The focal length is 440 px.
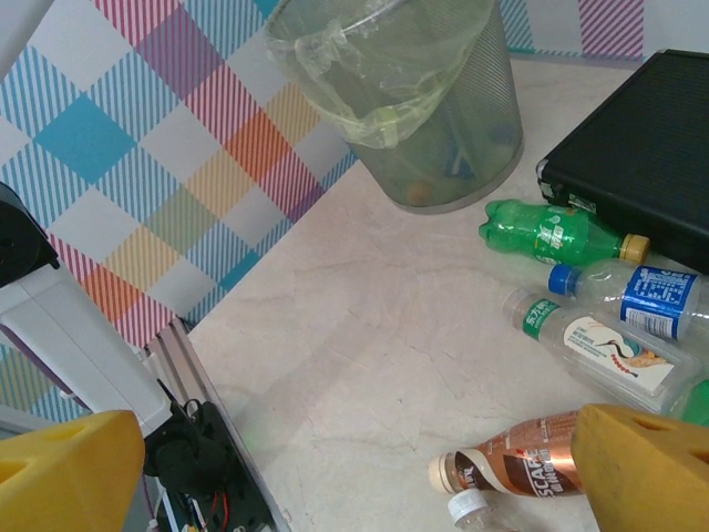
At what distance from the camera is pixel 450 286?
20.62 inches

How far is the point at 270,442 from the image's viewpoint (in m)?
0.523

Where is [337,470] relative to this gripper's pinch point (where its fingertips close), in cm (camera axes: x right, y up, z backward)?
(-1.4, -18.1, -36.9)

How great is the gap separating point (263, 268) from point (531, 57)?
0.560 metres

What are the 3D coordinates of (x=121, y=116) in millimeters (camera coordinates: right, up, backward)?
(-312, 206, -591)

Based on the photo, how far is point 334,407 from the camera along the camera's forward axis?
19.96 inches

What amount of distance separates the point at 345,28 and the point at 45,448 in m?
0.393

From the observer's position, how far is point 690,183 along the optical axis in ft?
1.254

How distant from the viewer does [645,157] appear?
419mm

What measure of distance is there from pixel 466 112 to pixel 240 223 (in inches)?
17.22

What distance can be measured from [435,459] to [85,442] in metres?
0.367

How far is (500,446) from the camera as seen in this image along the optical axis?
35.3 centimetres

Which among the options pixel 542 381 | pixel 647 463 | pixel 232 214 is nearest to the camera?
pixel 647 463

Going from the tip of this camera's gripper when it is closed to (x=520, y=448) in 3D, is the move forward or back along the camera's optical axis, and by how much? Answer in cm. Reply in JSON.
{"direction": "forward", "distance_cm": 24.7}

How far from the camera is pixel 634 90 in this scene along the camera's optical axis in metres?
0.471

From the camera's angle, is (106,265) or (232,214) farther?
(232,214)

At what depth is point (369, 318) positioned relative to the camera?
0.556 m

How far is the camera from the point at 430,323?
1.668ft

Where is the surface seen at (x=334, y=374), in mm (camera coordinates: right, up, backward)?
(-19, -131, -534)

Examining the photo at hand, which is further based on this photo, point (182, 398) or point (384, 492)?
point (182, 398)

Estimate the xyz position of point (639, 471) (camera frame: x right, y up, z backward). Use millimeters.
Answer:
(49, -34, -73)

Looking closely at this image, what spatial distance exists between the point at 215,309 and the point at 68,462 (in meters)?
0.680

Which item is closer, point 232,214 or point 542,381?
point 542,381

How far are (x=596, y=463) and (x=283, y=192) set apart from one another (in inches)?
29.05

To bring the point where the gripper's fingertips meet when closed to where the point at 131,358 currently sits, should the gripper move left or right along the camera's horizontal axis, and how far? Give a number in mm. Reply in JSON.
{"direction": "left", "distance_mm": 203}

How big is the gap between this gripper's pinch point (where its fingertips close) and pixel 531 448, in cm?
29.8

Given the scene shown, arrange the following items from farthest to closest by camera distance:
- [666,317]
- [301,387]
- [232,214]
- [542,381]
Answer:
[232,214]
[301,387]
[542,381]
[666,317]
